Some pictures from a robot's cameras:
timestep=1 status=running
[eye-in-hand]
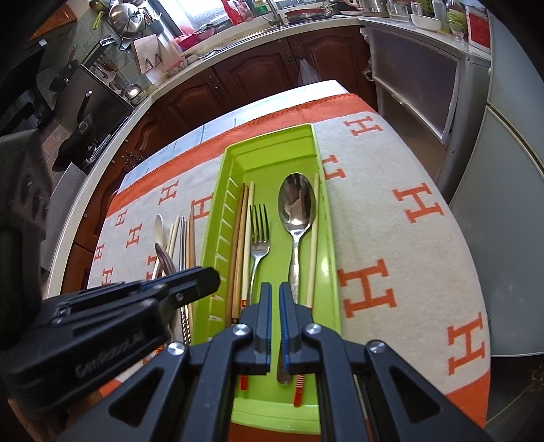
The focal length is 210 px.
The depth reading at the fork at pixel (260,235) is 8.8 inches.
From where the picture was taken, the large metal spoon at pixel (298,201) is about 8.0 inches away.
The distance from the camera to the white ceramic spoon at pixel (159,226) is 11.5 inches.
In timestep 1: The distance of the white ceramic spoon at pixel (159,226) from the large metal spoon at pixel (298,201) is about 8.8 inches.
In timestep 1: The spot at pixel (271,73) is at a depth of 29.9 inches.
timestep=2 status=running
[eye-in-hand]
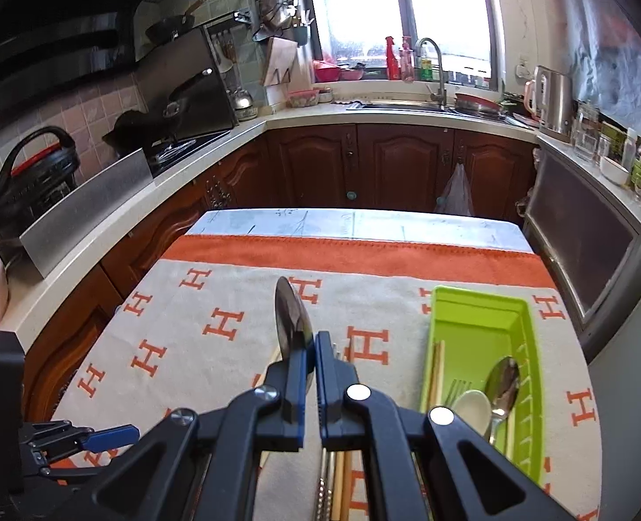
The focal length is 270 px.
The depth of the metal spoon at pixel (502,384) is 7.3 inches.
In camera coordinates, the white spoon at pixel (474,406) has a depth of 7.0 inches.
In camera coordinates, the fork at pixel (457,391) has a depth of 8.5 inches.
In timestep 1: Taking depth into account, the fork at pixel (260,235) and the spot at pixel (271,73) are 36.4 inches apart.
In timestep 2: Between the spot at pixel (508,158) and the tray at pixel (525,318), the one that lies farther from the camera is the spot at pixel (508,158).
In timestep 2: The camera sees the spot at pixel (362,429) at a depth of 2.6 inches.
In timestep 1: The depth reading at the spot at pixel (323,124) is 11.2 inches.
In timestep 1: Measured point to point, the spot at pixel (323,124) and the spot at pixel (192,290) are 11.7 inches apart.
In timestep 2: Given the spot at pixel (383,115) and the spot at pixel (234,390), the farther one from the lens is the spot at pixel (383,115).
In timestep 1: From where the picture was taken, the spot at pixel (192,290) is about 4.4 inches away.
